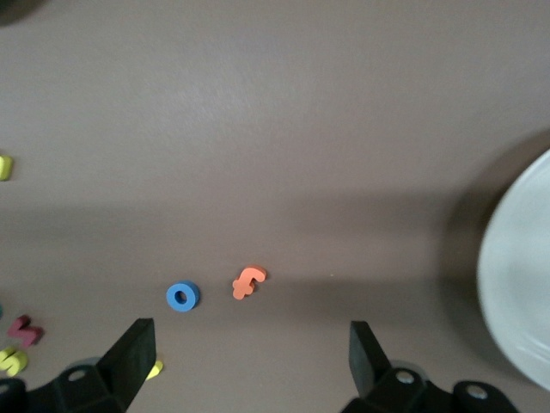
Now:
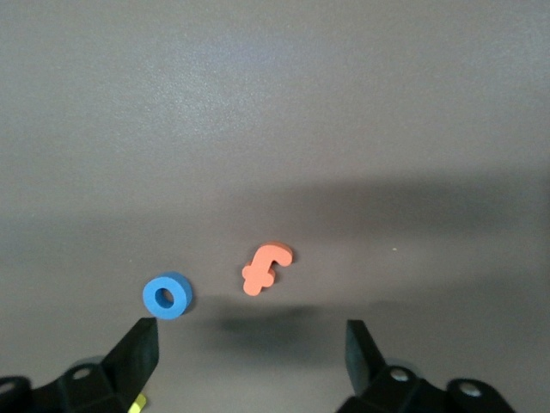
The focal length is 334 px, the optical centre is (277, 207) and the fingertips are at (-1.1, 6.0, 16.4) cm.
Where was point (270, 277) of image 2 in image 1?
[250, 288]
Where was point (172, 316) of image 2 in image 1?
[185, 309]
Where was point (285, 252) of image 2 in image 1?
[261, 273]
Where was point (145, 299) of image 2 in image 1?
[168, 298]
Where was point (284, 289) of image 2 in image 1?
[260, 297]
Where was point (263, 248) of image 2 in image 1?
[246, 269]
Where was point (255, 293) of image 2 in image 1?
[240, 298]
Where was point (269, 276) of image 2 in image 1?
[250, 287]
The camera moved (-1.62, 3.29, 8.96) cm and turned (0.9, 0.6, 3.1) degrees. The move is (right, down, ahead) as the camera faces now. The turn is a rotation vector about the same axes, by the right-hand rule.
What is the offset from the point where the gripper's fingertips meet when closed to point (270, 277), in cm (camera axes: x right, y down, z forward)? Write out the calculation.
In image 1: (250, 288)
Lens distortion: small
Corrected for the turn = (250, 288) rotated by (-0.9, -0.6, -3.1) degrees = (251, 295)
Parallax in x = 251 - 270 = -19 px
Pixels from centre = 251 - 277 = -26 px
Depth = (focal length * move right - pixels from centre * move ahead) / parallax = (334 * (-1.62) - (-26) * 8.96) / (-19) = (-541.08 - (-232.96)) / (-19) = -308.12 / (-19) = 16.2 cm
Right of the camera = (x - centre x) * depth / focal length = (270 - 277) * 16.2 / 334 = -0.3 cm
Down from the camera = (y - centre y) * depth / focal length = (277 - 207) * 16.2 / 334 = 3.4 cm
From the fingertips = (right, down, depth) - fingertips = (-0.3, 3.4, 16.2) - (-1.1, 6.0, 16.4) = (0.8, -2.6, -0.2) cm
If I closed now, would that point be between the fingertips? no
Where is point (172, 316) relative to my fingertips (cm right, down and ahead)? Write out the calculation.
In image 1: (185, 309)
Lens distortion: small
Corrected for the turn = (185, 309) rotated by (-0.9, -0.6, -3.1) degrees = (187, 320)
Parallax in x = 187 - 172 = 15 px
Pixels from centre = 187 - 277 = -90 px
Depth = (focal length * move right - pixels from centre * move ahead) / parallax = (334 * (-1.62) - (-90) * 8.96) / 15 = (-541.08 - (-806.4)) / 15 = 265.32 / 15 = 17.7 cm
Right of the camera = (x - centre x) * depth / focal length = (172 - 277) * 17.7 / 334 = -5.6 cm
Down from the camera = (y - centre y) * depth / focal length = (316 - 207) * 17.7 / 334 = 5.8 cm
From the fingertips = (right, down, depth) - fingertips = (-5.6, 5.8, 17.7) - (-1.1, 6.0, 16.4) = (-4.5, -0.2, 1.3) cm
If I closed now, would that point be between the fingertips? maybe
